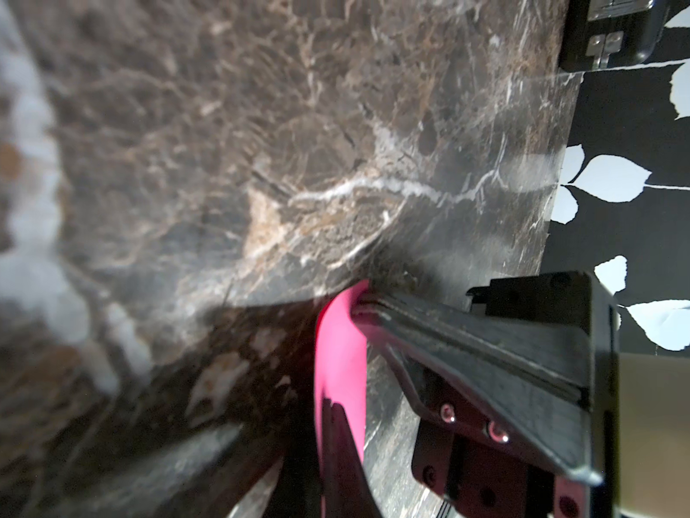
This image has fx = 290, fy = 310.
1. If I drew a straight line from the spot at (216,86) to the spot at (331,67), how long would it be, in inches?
About 1.3 inches, straight-line.
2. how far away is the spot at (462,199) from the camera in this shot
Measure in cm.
Somewhere near 16.8 centimetres.
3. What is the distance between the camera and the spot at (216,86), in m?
Depth: 0.051 metres.
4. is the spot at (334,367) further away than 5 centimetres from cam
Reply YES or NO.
YES
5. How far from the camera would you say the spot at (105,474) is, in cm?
Maybe 5.1 centimetres.
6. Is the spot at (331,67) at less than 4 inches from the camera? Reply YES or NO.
YES
